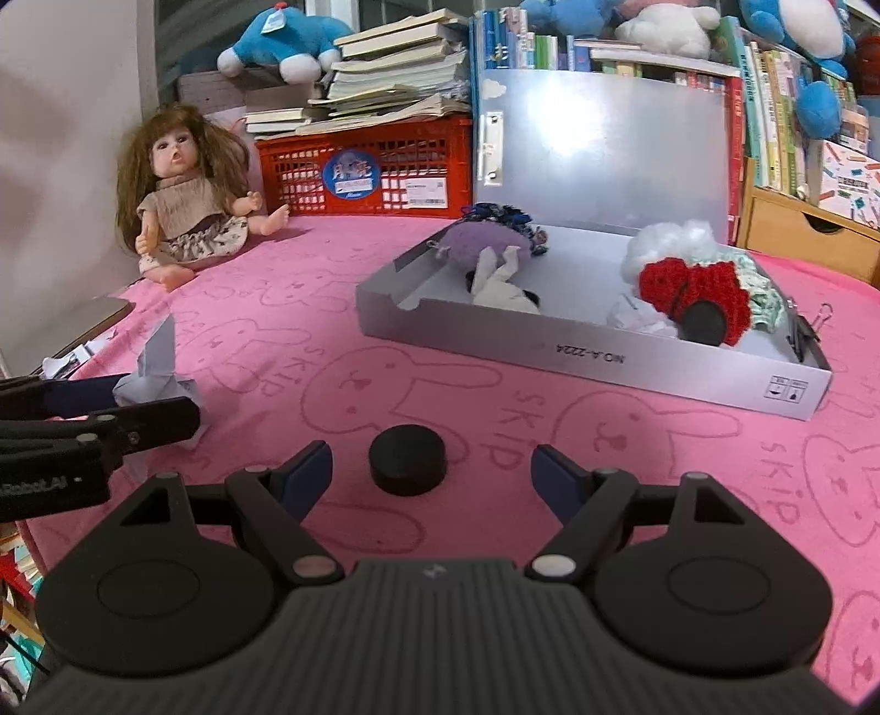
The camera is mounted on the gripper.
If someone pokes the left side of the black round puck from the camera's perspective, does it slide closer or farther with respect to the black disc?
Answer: closer
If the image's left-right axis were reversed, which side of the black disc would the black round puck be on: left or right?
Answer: right
